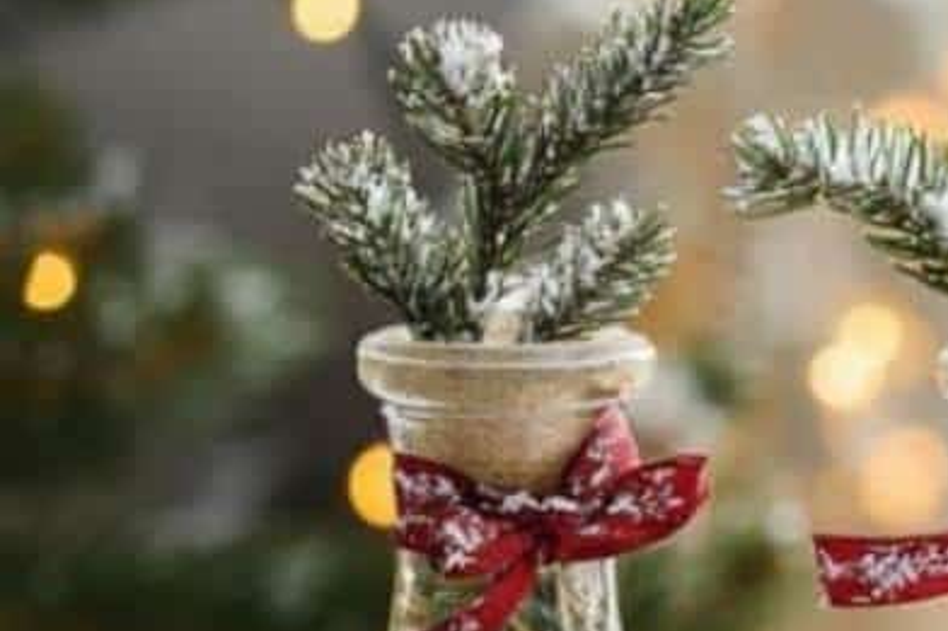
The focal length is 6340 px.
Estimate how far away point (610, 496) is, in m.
1.031
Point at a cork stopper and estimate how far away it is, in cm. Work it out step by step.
Pixel: (499, 400)
Endpoints: (378, 400), (646, 378)
Size in pixels = sqrt((646 - 378)^2 + (400 - 378)^2) = 269 px
Physical size ≈ 4.4 cm
Depth = focal length * physical size / size in pixels = 6340 * 4.4 / 269 = 103.7 cm
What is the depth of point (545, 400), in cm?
102.5
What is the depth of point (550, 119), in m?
1.024
